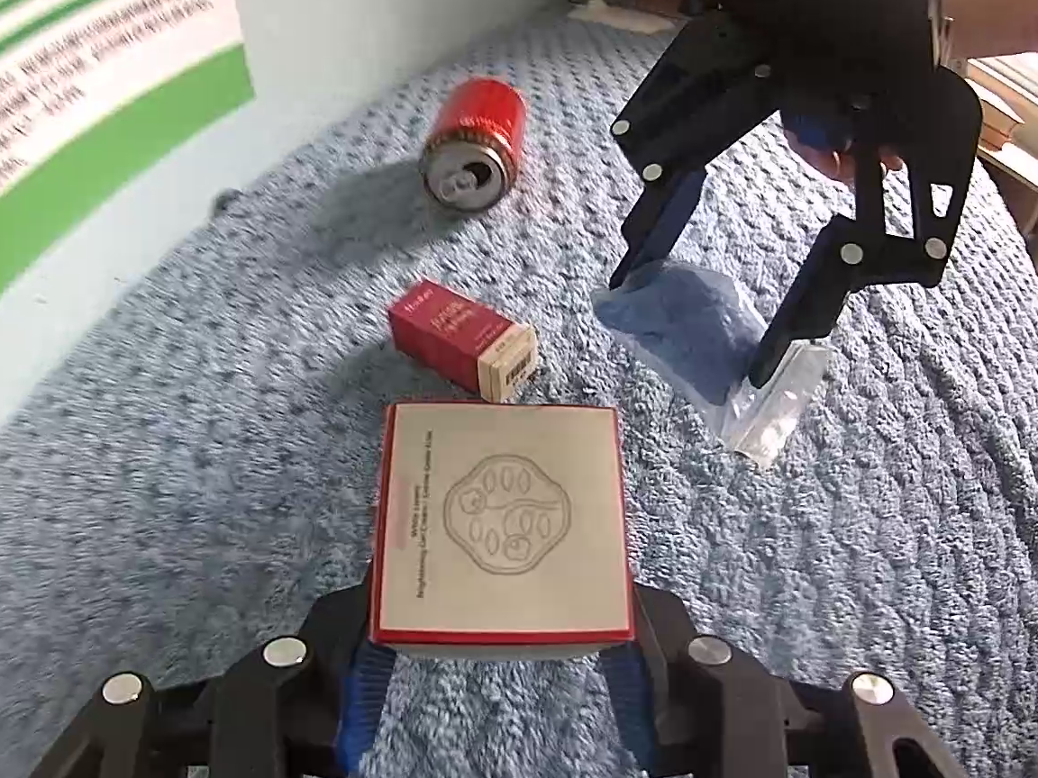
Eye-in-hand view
Query: Quick one: the blue-grey blanket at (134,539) or the red drink can, which is farther out from the camera?
Result: the red drink can
Query: What gripper opening do I need for the small red carton?
Result: 1.6 inches
Query: How long is the small red carton?
Result: 2.9 inches
Query: The blue-grey blanket is how far from the small red carton at (463,337)?
Result: 7.3 inches
Query: How far into the scene is the small red carton, counting from the camera?
Result: 9.8 inches
